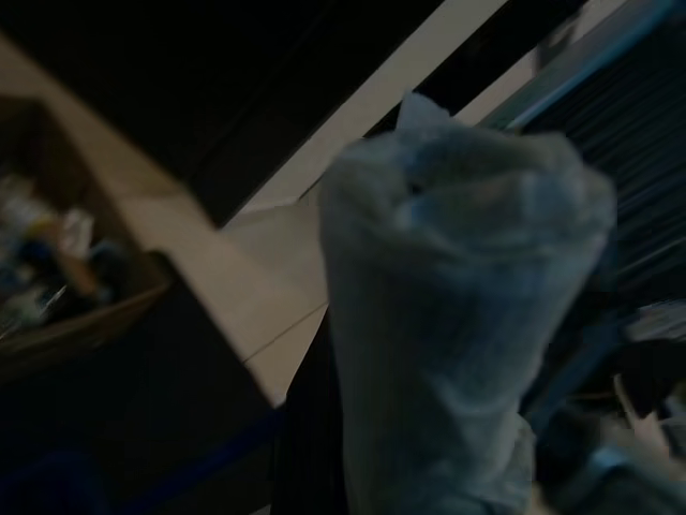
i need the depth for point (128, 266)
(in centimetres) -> 76.6 centimetres
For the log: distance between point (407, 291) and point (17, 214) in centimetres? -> 77.7 centimetres
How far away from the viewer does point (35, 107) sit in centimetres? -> 78.4 centimetres
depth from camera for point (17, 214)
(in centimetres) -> 67.1 centimetres
